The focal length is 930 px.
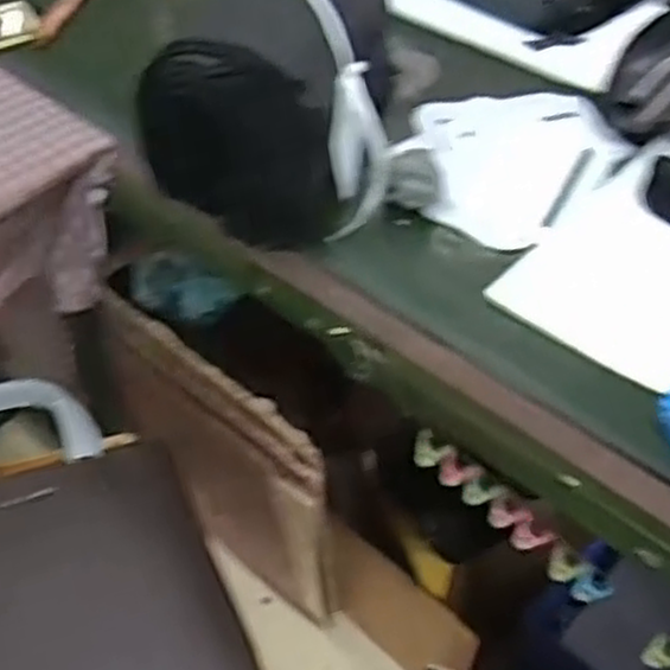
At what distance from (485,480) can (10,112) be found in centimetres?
69.9

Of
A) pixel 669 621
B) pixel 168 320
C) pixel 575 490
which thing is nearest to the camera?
pixel 575 490

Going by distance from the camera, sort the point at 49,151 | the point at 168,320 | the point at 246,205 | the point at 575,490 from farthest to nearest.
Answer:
the point at 168,320 → the point at 49,151 → the point at 246,205 → the point at 575,490

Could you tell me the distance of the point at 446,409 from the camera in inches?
34.04

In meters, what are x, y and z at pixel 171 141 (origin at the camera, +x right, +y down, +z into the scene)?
(-0.168, -0.199, 0.946)

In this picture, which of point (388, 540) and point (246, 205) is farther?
point (388, 540)

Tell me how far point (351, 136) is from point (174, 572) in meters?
0.51

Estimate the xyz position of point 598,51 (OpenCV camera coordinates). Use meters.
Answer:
(0.349, -0.375, 1.219)

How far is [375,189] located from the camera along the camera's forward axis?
1.01 meters

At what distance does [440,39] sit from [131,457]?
73.6 cm

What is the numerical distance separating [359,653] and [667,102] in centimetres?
91.2

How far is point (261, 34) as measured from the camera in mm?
1039

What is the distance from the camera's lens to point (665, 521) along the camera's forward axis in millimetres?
741

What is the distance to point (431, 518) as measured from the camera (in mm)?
1251

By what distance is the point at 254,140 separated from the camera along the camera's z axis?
90.7 cm

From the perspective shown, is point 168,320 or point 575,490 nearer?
point 575,490

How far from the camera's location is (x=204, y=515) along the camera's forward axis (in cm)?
139.7

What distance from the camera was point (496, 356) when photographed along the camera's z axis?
3.045ft

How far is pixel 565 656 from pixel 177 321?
733 millimetres

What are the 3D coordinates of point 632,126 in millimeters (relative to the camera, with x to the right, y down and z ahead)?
(371, -260, 1149)

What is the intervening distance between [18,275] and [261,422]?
33.9 cm

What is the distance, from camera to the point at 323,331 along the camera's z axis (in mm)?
933
